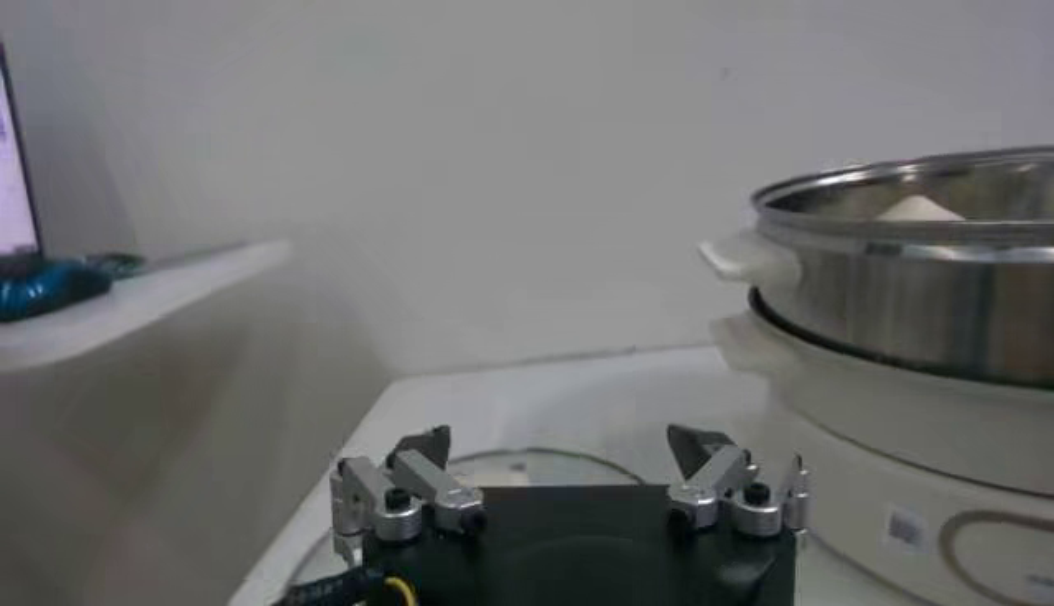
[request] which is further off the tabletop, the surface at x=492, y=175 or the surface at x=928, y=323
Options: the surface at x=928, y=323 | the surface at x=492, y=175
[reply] the surface at x=492, y=175
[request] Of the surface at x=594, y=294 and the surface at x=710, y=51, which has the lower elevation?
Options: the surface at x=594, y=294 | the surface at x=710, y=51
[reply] the surface at x=594, y=294
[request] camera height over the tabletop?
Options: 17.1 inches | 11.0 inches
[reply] 11.0 inches
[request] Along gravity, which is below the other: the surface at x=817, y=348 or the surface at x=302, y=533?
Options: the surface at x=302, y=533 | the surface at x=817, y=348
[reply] the surface at x=302, y=533
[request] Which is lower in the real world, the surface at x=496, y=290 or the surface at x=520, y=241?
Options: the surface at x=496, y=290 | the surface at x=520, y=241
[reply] the surface at x=496, y=290
